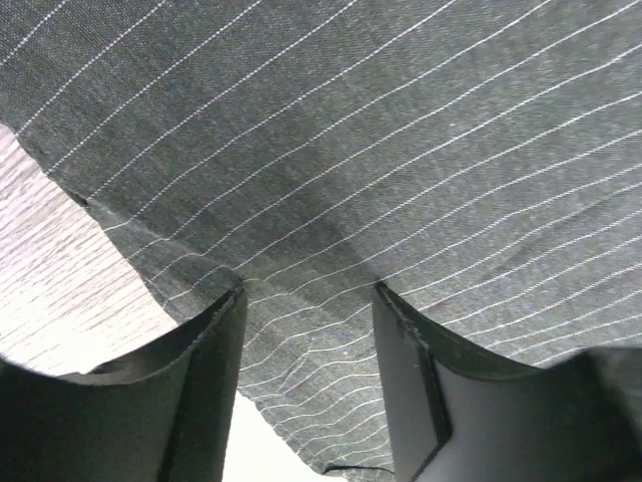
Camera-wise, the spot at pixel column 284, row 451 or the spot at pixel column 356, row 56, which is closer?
The spot at pixel column 356, row 56.
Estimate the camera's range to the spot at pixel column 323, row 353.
About 17.4 centimeters.
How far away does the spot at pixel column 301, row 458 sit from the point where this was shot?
About 22.5 centimeters.
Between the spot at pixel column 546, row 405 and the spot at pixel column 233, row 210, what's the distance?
About 10.5 centimeters.
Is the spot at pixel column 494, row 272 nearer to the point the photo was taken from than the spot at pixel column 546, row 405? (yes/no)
No.
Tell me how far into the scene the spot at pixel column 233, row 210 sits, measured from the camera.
About 12.8 centimeters.
